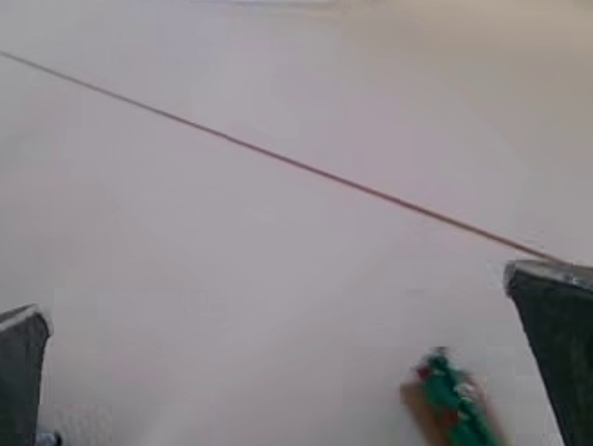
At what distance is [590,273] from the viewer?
0.288ft

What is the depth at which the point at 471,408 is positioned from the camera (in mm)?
254

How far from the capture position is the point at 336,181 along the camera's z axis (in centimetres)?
37.5

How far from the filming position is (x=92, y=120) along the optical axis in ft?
1.43

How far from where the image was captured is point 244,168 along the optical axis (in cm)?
38.8

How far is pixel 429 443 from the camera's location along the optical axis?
0.831 feet

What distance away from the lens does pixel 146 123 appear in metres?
0.43
